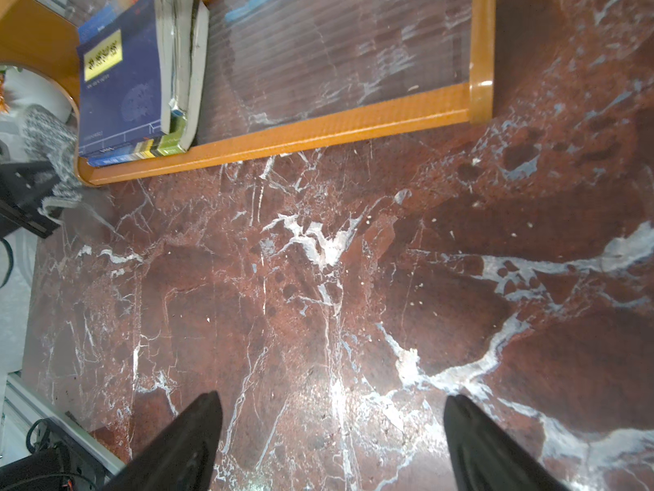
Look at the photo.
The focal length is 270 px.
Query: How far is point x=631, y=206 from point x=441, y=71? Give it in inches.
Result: Around 5.0 in.
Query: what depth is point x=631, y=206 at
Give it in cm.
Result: Estimated at 13.4 cm.
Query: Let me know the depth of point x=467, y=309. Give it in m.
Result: Roughly 0.166 m.
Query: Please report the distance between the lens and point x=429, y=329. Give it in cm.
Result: 17.6 cm from the camera.
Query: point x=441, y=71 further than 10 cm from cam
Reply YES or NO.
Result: YES.
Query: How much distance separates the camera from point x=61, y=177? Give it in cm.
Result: Estimated at 38.8 cm.
